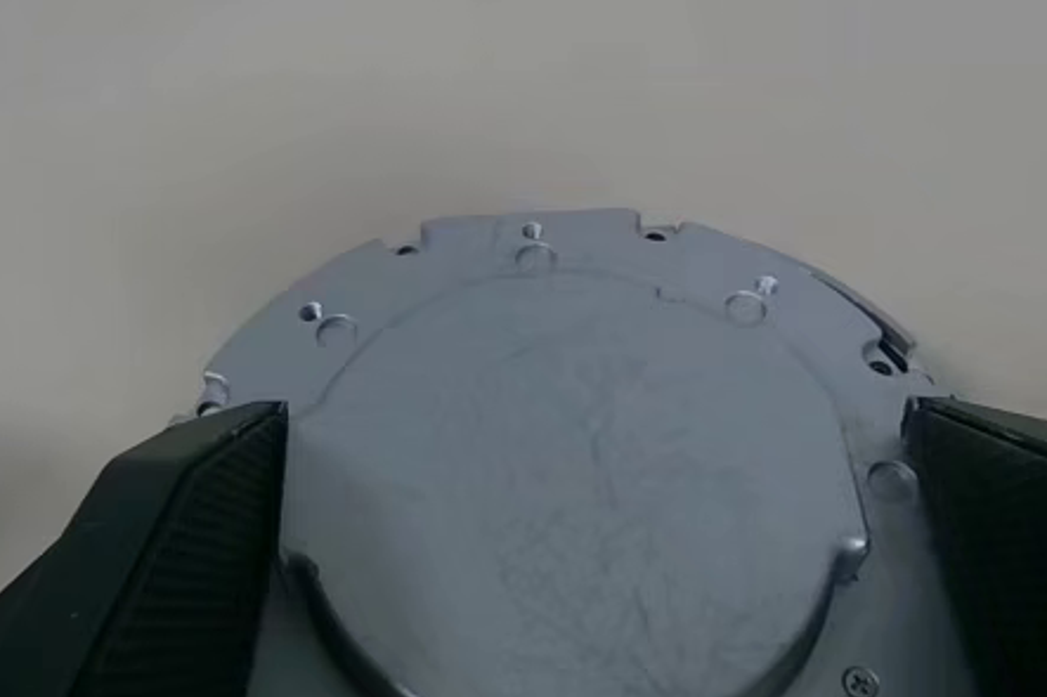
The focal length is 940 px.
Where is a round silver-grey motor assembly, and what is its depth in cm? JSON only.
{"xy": [608, 634], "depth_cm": 8.0}
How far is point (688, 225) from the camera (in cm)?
11.6
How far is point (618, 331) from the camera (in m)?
0.102
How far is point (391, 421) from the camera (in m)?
0.097
